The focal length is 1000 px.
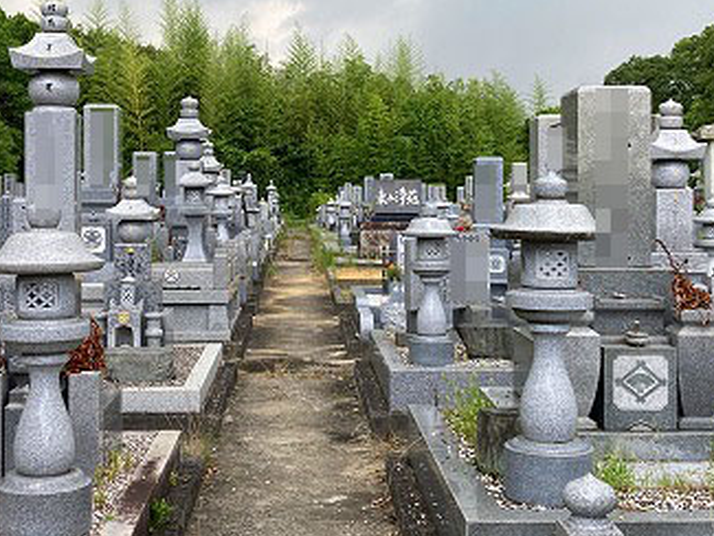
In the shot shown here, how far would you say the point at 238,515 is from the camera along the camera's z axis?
20.5ft

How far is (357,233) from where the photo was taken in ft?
70.3

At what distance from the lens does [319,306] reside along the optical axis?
15.8m

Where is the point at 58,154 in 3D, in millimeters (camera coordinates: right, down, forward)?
(-2022, -766, 6661)

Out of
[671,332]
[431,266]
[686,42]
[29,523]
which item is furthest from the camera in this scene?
[686,42]

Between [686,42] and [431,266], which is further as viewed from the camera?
[686,42]

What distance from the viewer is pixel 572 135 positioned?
6.65 metres

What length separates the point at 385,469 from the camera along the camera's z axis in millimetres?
7064

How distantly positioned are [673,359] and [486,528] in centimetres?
200

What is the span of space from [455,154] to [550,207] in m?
27.9

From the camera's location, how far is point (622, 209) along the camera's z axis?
21.1ft

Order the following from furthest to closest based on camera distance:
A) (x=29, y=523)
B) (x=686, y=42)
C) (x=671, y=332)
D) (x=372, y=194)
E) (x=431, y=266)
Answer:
(x=686, y=42) → (x=372, y=194) → (x=431, y=266) → (x=671, y=332) → (x=29, y=523)

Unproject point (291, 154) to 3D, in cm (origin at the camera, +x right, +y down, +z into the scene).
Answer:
(-250, -429, 3752)

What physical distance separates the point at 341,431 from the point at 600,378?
291 cm

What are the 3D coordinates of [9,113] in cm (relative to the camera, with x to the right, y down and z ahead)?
(-1394, -621, 3935)

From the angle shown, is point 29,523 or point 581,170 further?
point 581,170

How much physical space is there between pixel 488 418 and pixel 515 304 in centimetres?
86

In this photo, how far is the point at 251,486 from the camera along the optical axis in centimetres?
683

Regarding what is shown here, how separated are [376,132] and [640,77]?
760 inches

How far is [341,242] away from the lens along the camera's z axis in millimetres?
21869

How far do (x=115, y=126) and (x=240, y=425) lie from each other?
362 inches

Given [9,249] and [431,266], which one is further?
[431,266]

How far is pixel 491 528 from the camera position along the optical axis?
4.40m
